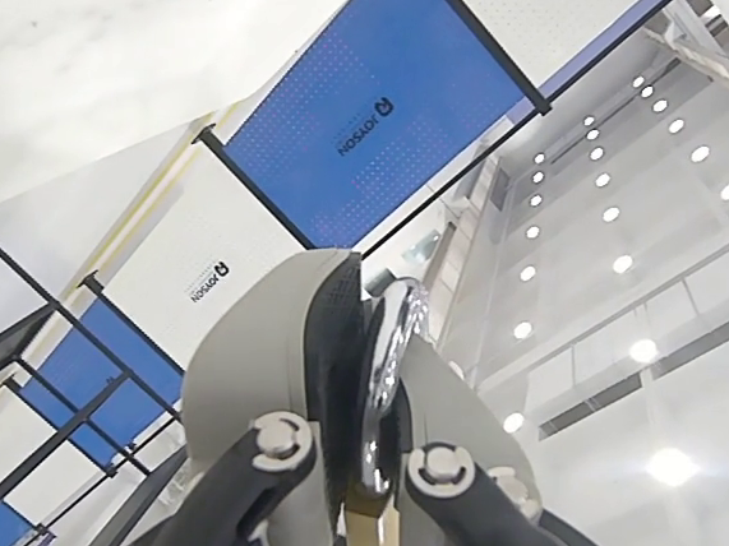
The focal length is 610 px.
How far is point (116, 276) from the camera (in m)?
4.441
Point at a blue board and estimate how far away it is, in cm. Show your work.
Location: (396, 87)
Endpoints: (267, 196), (469, 25)
Apparent size = √((469 - 267)² + (196 - 25)²) = 265 px
Real size ≈ 148.6 cm
Distance = focal length · real size / apparent size = 610 · 148.6 / 265 = 342.1 cm
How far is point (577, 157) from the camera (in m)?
12.973
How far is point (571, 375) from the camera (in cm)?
1054.0
